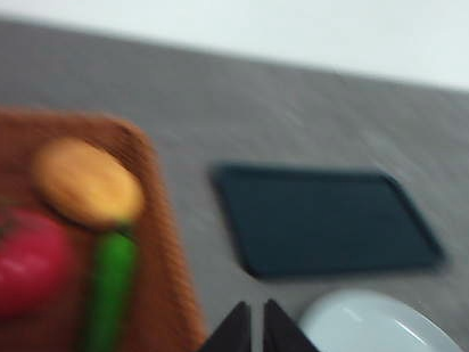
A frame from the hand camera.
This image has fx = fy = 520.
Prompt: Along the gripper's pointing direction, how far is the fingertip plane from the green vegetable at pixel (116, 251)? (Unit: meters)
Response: I'd say 0.257 meters.

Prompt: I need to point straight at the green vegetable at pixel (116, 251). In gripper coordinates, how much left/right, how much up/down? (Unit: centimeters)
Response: The alignment correction needed for the green vegetable at pixel (116, 251) in the gripper's own frame is 11.1 centimeters left and 11.4 centimeters down.

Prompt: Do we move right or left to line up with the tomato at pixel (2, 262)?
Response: Left, as far as I can tell.

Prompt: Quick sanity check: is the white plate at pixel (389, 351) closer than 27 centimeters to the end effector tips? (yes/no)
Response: No.

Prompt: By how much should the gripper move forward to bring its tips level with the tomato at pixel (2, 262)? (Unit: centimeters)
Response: 19.0 centimeters in the pointing direction.

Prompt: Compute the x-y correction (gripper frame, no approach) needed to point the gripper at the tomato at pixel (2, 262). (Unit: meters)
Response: To line the gripper up with the tomato at pixel (2, 262) in its own frame, it should move 0.164 meters left and 0.087 meters down.

